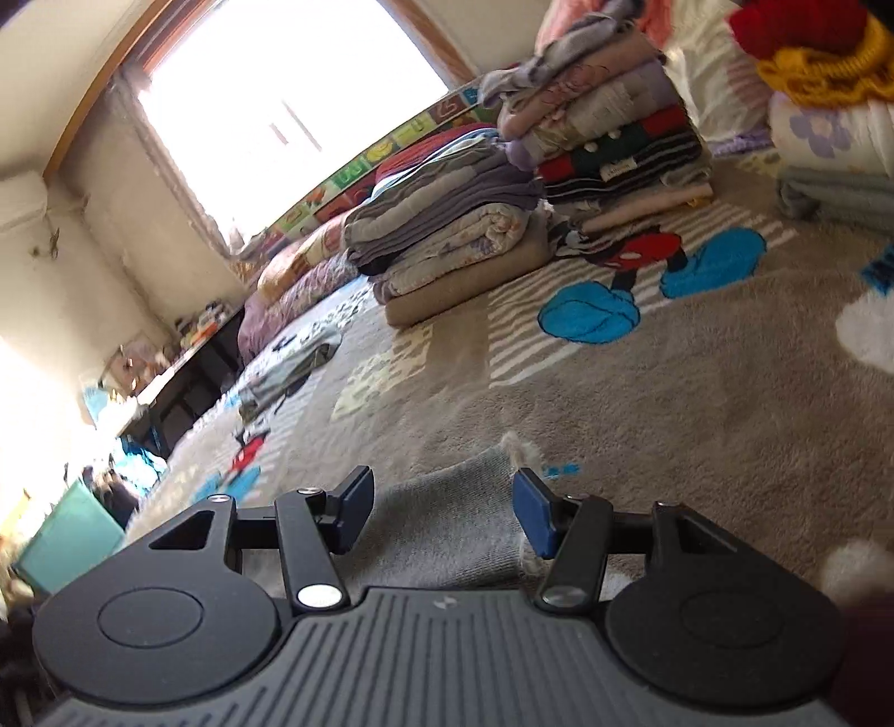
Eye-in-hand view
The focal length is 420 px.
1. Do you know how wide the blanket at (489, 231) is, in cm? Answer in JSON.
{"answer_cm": 5.6}
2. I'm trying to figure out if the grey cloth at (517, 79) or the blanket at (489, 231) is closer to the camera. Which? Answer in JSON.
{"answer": "grey cloth"}
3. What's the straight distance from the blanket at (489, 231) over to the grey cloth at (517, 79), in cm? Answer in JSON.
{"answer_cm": 19.5}
